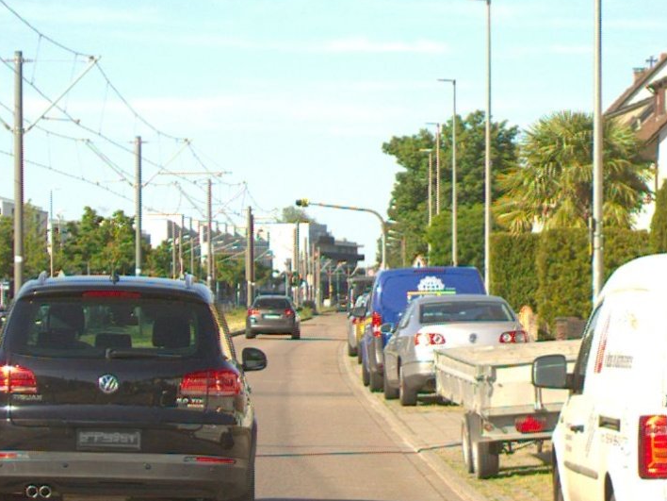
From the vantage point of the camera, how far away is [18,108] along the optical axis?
76374mm

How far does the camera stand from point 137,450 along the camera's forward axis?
1915 centimetres

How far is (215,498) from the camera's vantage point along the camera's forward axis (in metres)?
19.3

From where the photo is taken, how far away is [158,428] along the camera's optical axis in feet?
62.6

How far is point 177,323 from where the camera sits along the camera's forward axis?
763 inches

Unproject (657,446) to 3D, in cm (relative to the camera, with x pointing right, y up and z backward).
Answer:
(155, -94, -1556)

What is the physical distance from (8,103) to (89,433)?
189 ft

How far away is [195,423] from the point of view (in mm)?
19172

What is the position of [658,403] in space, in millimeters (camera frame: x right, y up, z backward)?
(1573, -734, -15680)

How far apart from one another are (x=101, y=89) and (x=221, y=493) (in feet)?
189

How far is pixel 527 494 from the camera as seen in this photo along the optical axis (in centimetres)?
2534

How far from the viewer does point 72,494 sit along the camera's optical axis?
63.2 feet

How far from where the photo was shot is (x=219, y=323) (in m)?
19.5

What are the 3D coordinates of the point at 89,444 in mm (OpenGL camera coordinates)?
(-1436, -1134, -18894)
